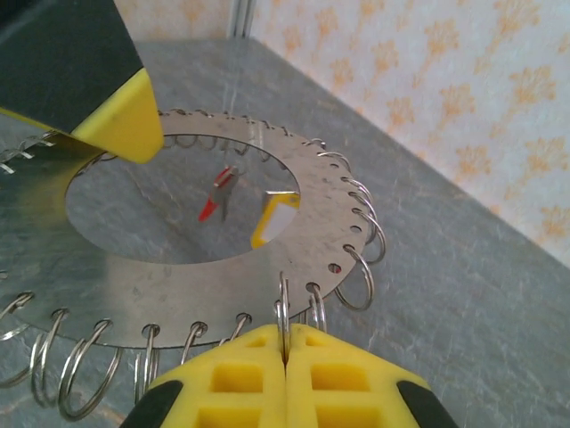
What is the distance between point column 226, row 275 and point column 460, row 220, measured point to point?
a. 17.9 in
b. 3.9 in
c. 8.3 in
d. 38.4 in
a.
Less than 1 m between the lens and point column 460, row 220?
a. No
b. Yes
b.
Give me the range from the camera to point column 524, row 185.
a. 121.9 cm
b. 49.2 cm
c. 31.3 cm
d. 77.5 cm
b.
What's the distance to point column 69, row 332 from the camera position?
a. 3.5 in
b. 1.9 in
a.
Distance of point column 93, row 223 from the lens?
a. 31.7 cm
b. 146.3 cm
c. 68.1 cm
a.
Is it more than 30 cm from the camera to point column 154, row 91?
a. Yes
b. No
a.
